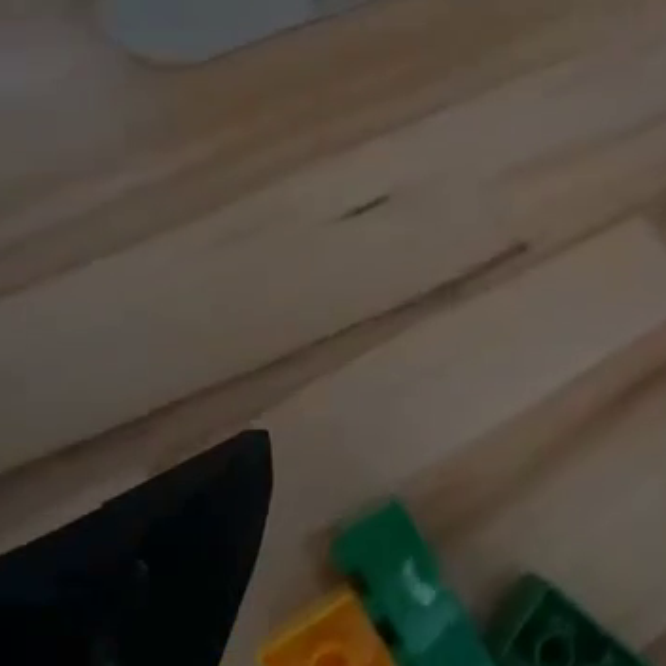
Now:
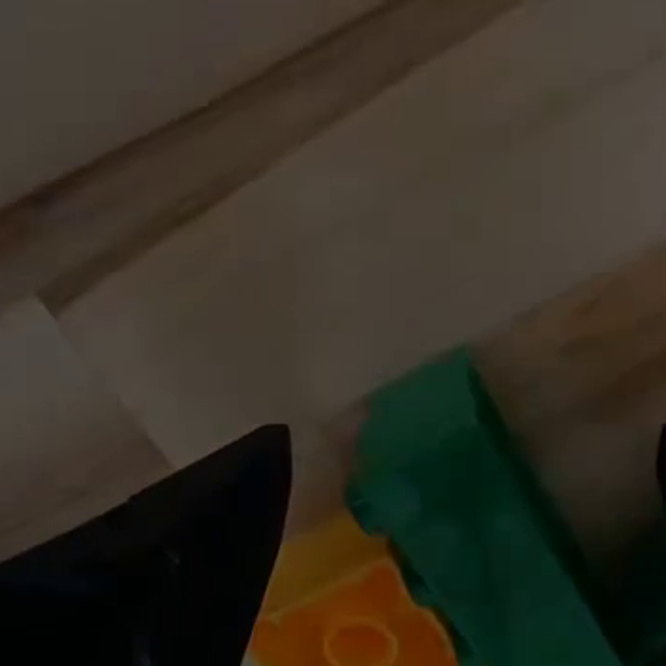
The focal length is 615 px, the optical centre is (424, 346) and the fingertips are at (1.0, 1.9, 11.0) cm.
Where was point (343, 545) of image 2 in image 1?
[319, 603]
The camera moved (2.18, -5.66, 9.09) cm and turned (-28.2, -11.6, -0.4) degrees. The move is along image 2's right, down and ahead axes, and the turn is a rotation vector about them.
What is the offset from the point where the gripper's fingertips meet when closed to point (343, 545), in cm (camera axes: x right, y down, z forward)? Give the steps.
Match in image 1: (319, 603)
Lens distortion: small
Corrected for the turn = (319, 603) rotated by (28.2, 11.6, 0.4) degrees = (449, 284)
Parallax in y = 284 - 545 = -261 px
Pixels from centre = 284 - 346 = -62 px
Depth = (focal length * move down - pixels from centre * move ahead) / parallax = (615 * (-5.66) - (-62) * 9.09) / (-261) = (-3480.9 - (-563.58)) / (-261) = -2917.32 / (-261) = 11.2 cm
Right of the camera = (x - centre x) * depth / focal length = (343 - 424) * 11.2 / 615 = -1.5 cm
Down from the camera = (y - centre y) * depth / focal length = (545 - 346) * 11.2 / 615 = 3.6 cm
Offset = (right, down, depth) - fingertips = (-1.5, 3.6, 11.2) - (1.0, 1.9, 11.0) = (-2.5, 1.7, 0.2) cm
Between the fingers? maybe
